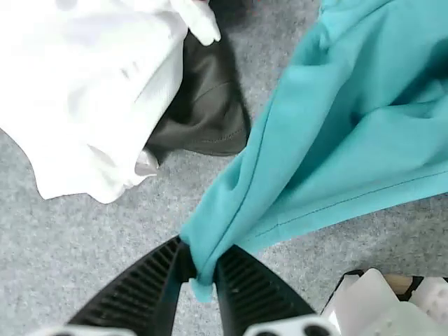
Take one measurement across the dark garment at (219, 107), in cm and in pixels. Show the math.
Real span ~ 5.4 cm
Endpoints: (177, 92), (249, 118)
Apparent span = sqrt((249 - 177)**2 + (118 - 92)**2) = 77 px
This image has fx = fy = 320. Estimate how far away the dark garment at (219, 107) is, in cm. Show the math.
Depth = focal length * real span / apparent span = 320 * 5.4 / 77 = 22.4 cm
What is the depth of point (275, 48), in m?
0.21
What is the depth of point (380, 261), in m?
0.24
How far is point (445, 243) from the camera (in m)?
0.22
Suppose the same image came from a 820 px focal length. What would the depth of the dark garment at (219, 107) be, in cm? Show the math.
Depth = focal length * real span / apparent span = 820 * 5.4 / 77 = 57.5 cm
